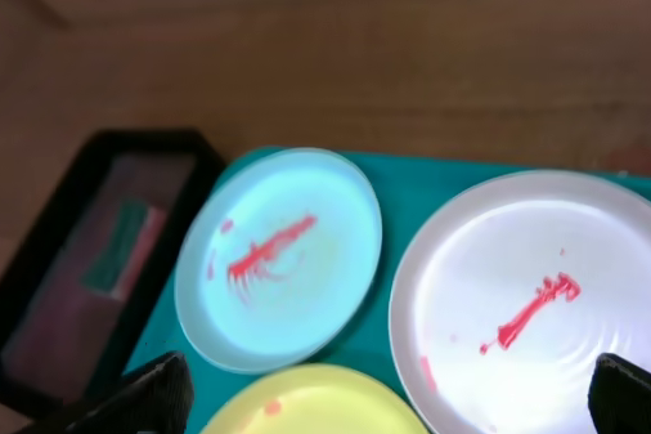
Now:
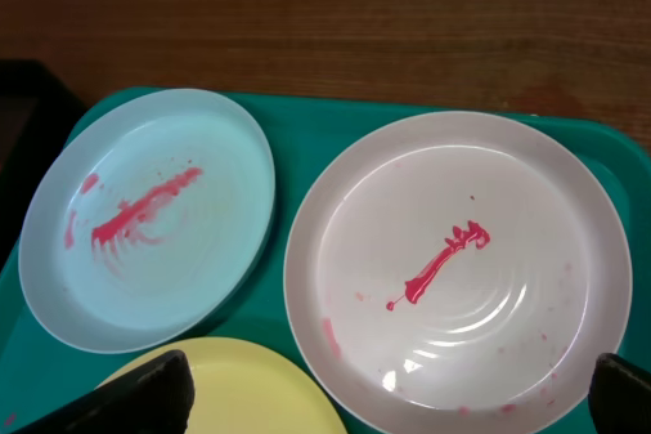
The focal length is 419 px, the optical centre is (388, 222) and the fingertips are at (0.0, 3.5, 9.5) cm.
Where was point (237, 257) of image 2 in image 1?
[347, 296]
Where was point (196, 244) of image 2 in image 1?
[312, 282]
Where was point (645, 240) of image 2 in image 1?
out of view
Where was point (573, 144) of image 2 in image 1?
out of view
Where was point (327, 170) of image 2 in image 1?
[429, 222]
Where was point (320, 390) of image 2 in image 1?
[420, 422]
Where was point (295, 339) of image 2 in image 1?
[398, 372]
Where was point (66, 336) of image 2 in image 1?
[208, 353]
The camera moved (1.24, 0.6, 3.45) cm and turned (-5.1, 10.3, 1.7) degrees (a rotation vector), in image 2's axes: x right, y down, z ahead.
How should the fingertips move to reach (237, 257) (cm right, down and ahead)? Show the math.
Same point in image 1: (347, 296)
Lens distortion: small
Without the rotation = (347, 296) rotated by (5.1, -10.3, -1.7) degrees = (271, 262)
Disparity in x = 271 − 237 = 34 px
Pixels from centre = 271 − 388 = -117 px
Depth = (focal length × move right − pixels from centre × move ahead) / disparity = (419 × 1.24 − (-117) × 3.45) / 34 = (519.56 − (-403.65)) / 34 = 923.21 / 34 = 27.2 cm
Right of the camera = (x − centre x) × depth / focal length = (237 − 388) × 27.2 / 419 = -9.8 cm
Down from the camera = (y − centre y) × depth / focal length = (257 − 222) × 27.2 / 419 = 2.3 cm
From the fingertips = (right, down, depth) − fingertips = (-9.8, 2.3, 27.2) − (0.0, 3.5, 9.5) = (-9.8, -1.2, 17.7) cm
Between the fingers? no
